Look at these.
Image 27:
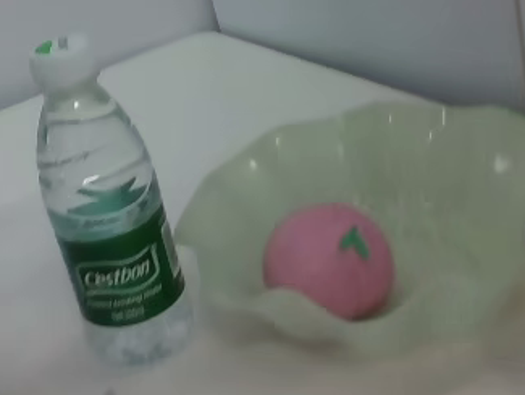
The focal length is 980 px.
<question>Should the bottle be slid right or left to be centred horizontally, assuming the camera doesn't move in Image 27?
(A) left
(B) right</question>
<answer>B</answer>
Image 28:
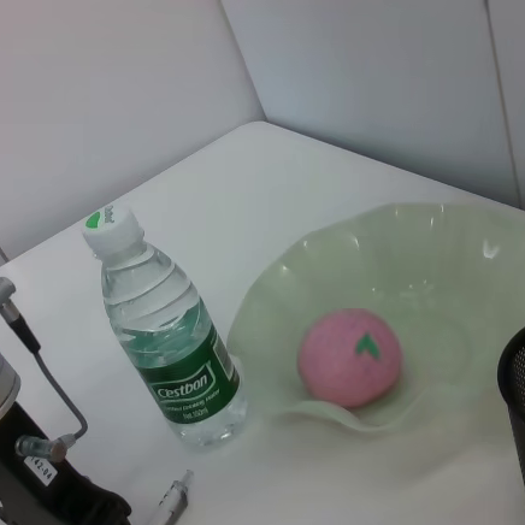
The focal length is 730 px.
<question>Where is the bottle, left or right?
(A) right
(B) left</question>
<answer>B</answer>
